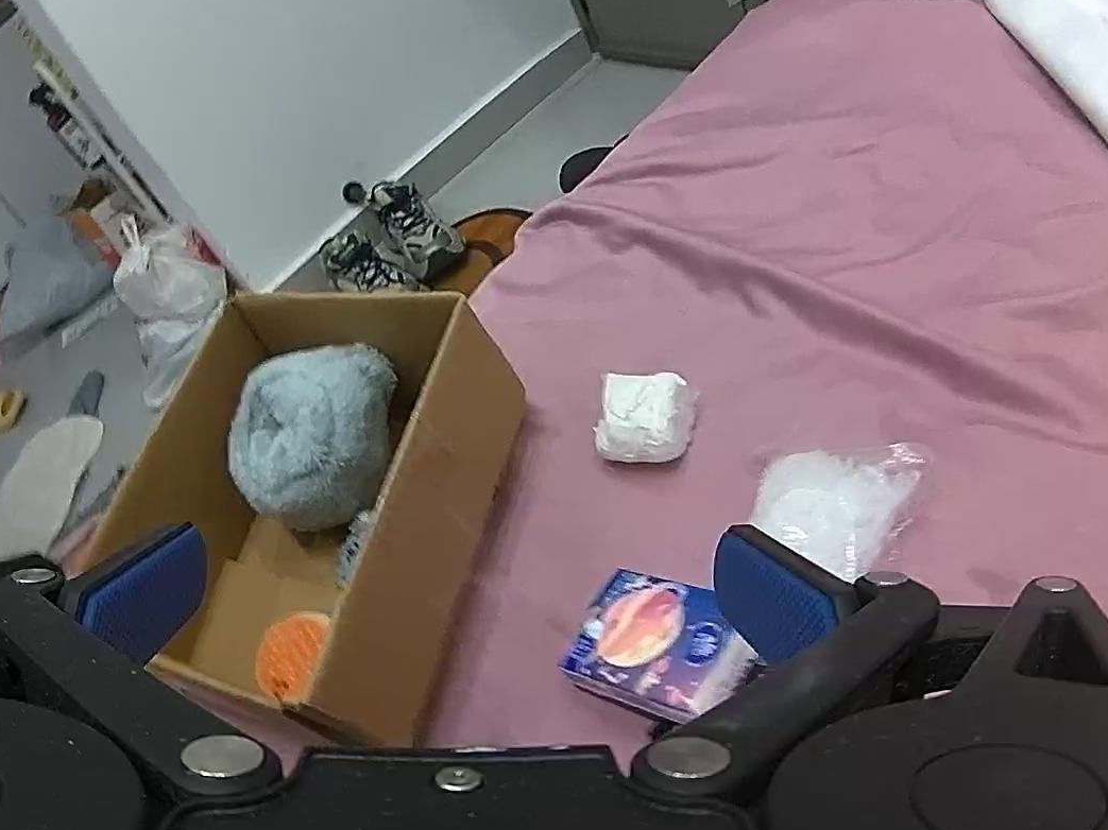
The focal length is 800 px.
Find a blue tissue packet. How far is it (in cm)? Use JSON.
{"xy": [654, 642], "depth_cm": 26.8}
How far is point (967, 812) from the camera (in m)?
0.04
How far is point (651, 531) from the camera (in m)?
0.33
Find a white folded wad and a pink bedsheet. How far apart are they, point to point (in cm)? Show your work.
White folded wad: at (646, 419), depth ≈ 34.1 cm
Pink bedsheet: at (915, 234), depth ≈ 35.9 cm
Difference in the image plane ≈ 17.8 cm
Depth difference = 35.9 − 34.1 = 1.8 cm
Distance = √(difference in the image plane² + depth difference²) = √(17.8² + 1.8²) = 17.9 cm
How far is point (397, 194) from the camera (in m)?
1.32
